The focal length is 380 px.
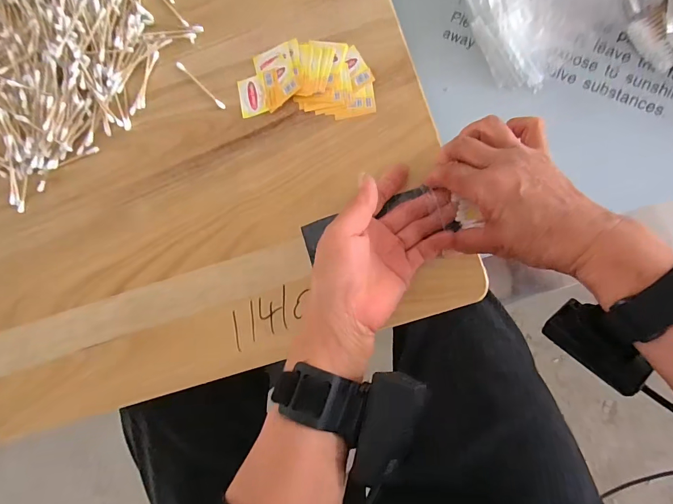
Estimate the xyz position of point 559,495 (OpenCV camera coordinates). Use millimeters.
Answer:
(177, 194, 285)

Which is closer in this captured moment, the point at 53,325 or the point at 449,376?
the point at 449,376

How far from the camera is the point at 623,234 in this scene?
9.02 inches

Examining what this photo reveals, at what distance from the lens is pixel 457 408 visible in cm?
33.8

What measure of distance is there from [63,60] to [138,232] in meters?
0.19

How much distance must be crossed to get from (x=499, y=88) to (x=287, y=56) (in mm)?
212

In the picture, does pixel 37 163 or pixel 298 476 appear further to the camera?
pixel 37 163

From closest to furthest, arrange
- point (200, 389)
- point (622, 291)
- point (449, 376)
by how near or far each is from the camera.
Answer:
point (622, 291), point (449, 376), point (200, 389)

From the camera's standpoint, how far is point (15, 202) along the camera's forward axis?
1.397 ft

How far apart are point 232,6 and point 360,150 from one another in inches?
7.93

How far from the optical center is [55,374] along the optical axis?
1.317ft

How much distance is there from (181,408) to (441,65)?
0.44 meters

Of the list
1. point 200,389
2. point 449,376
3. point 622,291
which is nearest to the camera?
point 622,291

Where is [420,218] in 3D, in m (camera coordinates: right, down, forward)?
(0.072, -0.028, 0.323)

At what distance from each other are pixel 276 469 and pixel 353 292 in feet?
0.40

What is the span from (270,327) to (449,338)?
0.17 m

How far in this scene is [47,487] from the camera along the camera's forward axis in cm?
91.8

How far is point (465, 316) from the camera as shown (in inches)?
13.85

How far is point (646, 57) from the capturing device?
1.167 ft

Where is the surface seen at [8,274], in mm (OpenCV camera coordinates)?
(-345, 25, 427)

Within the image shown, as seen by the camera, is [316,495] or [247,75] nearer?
[316,495]

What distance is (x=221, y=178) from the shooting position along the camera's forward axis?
385 millimetres

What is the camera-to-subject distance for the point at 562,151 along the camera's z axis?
1.269 ft
